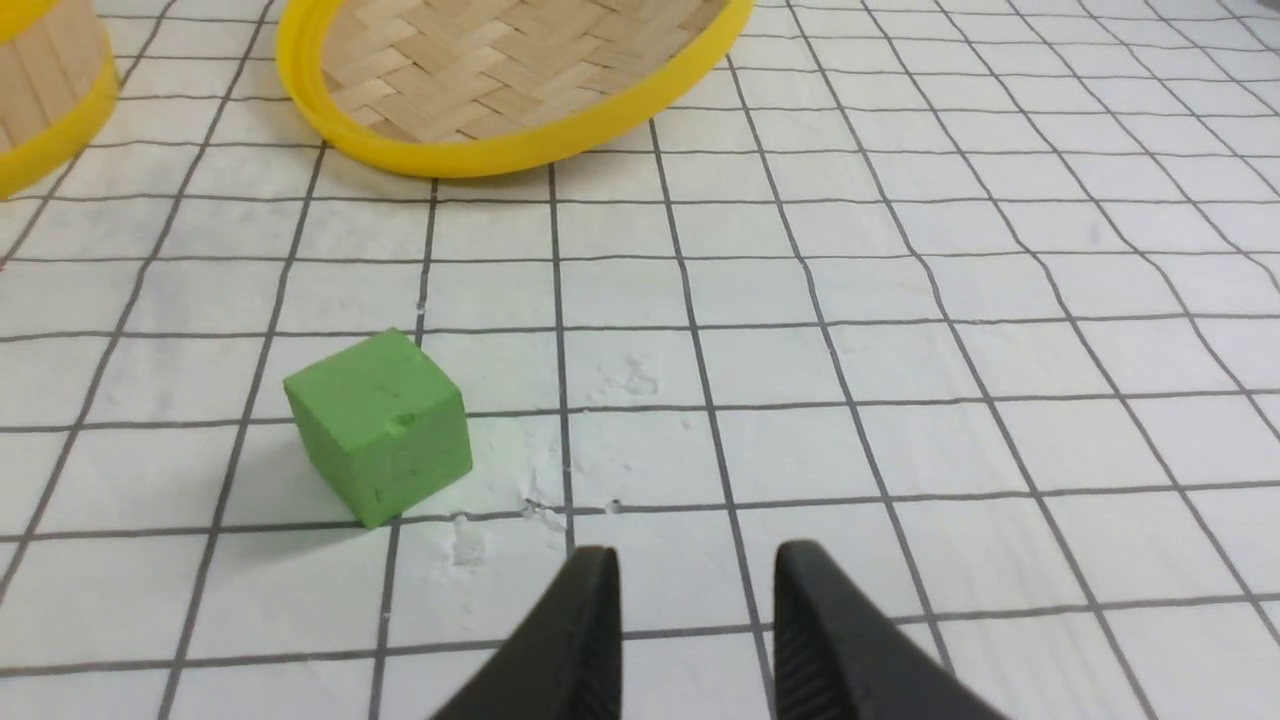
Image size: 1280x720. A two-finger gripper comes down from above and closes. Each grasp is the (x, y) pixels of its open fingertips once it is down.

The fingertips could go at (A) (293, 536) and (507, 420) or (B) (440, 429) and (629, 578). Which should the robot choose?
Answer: A

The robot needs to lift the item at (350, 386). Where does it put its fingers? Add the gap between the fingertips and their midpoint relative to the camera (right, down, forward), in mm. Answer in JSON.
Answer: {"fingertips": [[293, 506], [472, 404]], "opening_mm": 57, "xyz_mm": [-76, 22, 256]}

